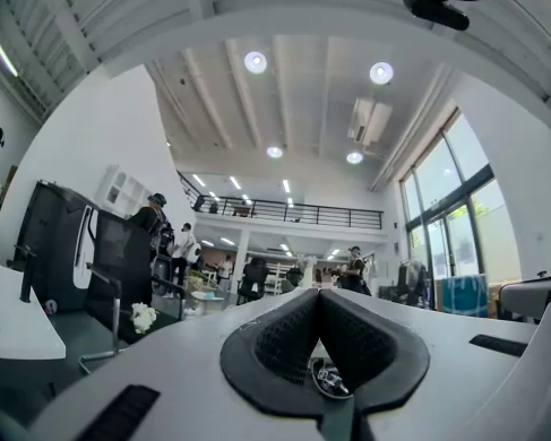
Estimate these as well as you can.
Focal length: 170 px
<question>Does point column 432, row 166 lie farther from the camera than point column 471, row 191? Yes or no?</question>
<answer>Yes</answer>
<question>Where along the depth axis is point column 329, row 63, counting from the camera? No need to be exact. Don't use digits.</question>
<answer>Three hundred ten centimetres</answer>
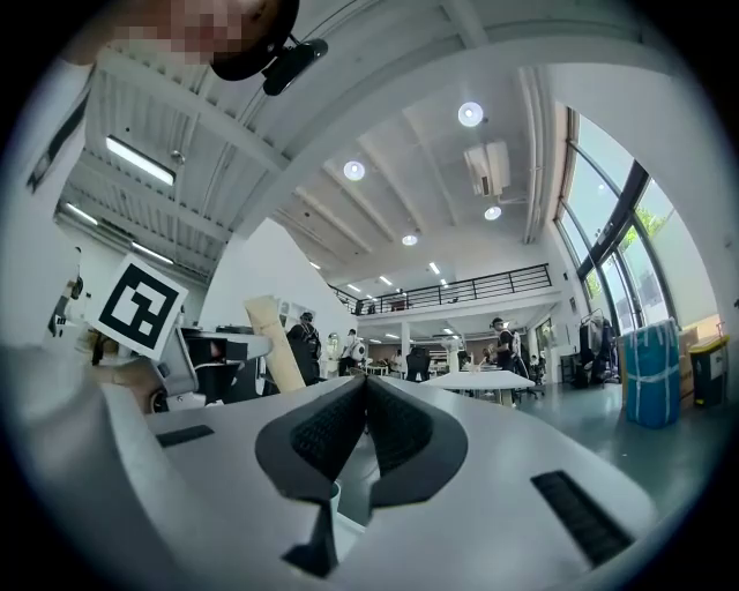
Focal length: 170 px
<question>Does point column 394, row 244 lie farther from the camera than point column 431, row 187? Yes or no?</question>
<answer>Yes</answer>
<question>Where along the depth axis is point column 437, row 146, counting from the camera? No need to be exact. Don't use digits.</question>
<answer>Three hundred fifty-one centimetres</answer>
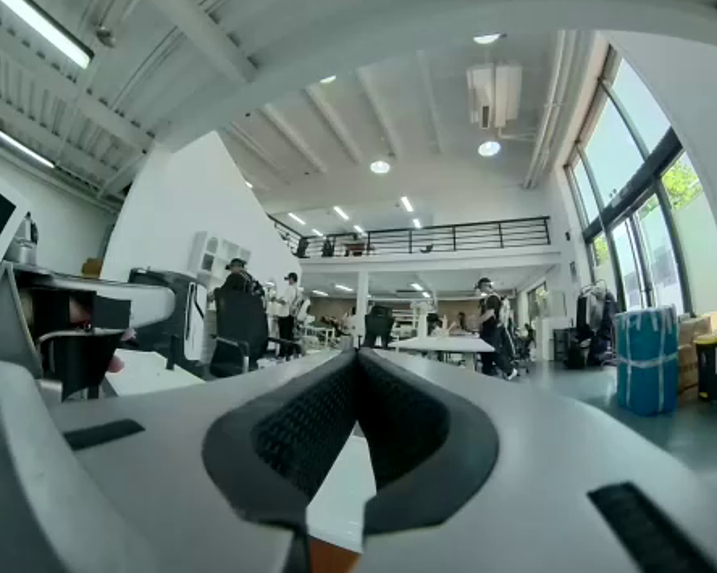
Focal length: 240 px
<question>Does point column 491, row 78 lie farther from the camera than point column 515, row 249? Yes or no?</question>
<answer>No</answer>
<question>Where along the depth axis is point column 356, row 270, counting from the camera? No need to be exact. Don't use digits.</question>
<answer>Six hundred ninety-three centimetres</answer>
